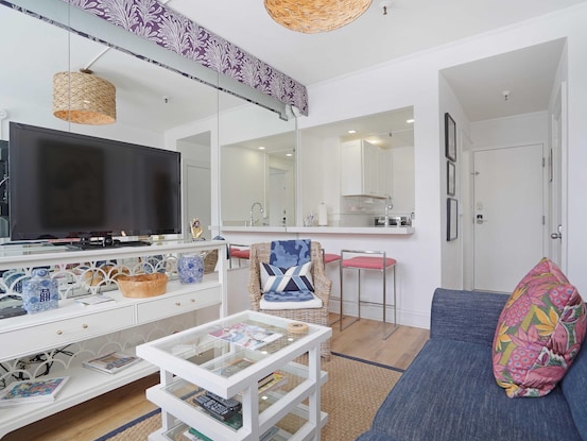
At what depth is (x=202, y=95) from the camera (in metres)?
2.80

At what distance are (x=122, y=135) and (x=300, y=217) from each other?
2.43 metres

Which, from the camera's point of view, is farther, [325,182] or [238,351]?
[325,182]

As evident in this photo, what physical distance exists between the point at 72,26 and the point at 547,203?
528 centimetres

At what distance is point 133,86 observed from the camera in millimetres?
2246

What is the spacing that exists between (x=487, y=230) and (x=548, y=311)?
413 centimetres

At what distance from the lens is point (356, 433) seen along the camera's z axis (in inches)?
64.9

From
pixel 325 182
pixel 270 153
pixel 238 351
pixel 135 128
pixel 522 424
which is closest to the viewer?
pixel 522 424

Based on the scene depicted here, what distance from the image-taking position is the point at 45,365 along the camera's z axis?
1.83 meters

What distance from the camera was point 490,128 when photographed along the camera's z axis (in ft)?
15.8

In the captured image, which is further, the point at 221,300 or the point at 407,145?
the point at 407,145

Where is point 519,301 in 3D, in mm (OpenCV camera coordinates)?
(890, 319, 1348)

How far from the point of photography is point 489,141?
4827 millimetres

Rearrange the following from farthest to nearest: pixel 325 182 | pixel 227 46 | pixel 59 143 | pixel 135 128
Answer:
pixel 325 182, pixel 227 46, pixel 135 128, pixel 59 143

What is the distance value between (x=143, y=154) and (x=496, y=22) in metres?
2.92

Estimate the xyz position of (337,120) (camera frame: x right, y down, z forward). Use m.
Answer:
(0.48, -1.10, 3.72)

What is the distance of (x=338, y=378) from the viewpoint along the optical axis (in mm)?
2182

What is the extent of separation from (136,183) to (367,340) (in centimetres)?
222

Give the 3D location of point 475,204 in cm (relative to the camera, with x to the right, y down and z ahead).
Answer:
(263, -23, 495)

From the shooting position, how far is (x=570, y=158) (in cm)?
258

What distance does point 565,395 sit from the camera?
114 cm

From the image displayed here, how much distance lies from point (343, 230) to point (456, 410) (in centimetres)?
252

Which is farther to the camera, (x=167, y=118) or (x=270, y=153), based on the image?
(x=270, y=153)
